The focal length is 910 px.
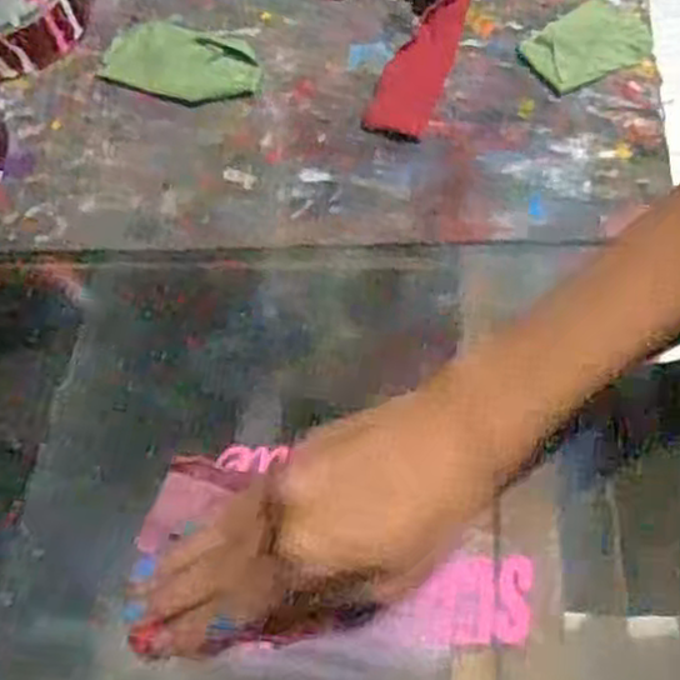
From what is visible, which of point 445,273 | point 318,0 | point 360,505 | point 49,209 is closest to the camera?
point 360,505

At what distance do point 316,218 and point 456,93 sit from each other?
12.9 cm

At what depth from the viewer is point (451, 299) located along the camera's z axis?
20.71 inches

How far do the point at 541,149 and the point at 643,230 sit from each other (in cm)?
14.5

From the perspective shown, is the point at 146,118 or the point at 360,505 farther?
the point at 146,118

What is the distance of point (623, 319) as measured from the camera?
404 millimetres

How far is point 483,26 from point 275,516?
0.37m

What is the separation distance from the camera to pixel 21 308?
1.860ft

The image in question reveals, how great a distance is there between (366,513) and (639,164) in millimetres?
280

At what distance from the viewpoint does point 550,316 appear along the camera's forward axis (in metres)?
0.42

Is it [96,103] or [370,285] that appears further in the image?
[96,103]

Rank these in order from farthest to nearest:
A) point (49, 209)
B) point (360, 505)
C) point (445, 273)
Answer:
point (49, 209) → point (445, 273) → point (360, 505)

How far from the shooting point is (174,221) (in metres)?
0.57

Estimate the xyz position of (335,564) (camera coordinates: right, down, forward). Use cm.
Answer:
(0.1, 8.9, 40.4)

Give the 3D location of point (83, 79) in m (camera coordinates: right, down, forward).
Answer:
(-0.173, -0.181, 0.643)

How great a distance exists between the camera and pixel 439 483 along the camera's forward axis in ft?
1.31

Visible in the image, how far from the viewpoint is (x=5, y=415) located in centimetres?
54.4

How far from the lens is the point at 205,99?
613 mm

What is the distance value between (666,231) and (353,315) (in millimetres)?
193

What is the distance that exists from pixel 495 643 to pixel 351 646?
64 mm

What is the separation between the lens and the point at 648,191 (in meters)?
0.52

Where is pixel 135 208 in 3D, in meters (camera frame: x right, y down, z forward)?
(-0.121, -0.084, 0.582)

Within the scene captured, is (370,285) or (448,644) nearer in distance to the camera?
(448,644)
